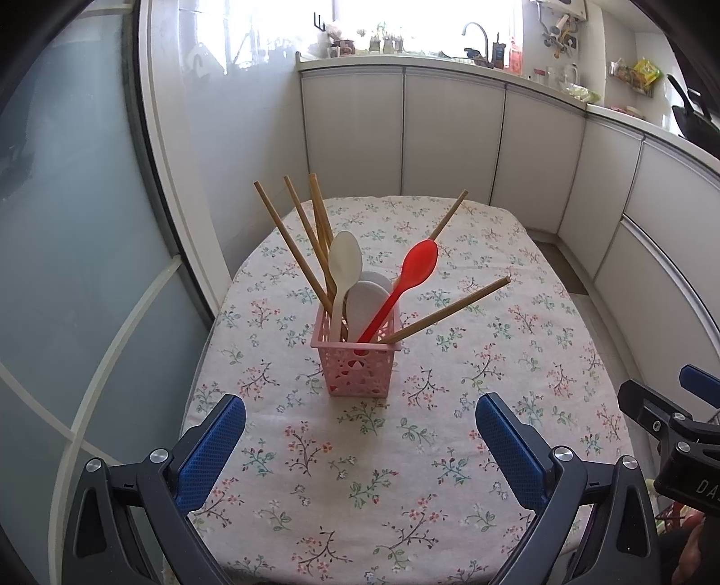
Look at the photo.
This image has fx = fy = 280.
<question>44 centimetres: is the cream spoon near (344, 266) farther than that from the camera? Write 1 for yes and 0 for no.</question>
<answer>0</answer>
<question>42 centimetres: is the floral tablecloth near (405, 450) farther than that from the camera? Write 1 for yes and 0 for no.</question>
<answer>0</answer>
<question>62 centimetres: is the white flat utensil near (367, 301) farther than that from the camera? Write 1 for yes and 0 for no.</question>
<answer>0</answer>
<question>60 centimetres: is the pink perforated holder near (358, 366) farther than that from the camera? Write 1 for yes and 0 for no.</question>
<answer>0</answer>
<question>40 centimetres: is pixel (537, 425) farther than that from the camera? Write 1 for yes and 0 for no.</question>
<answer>0</answer>
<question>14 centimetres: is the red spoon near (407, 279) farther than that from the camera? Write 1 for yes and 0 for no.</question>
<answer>1</answer>
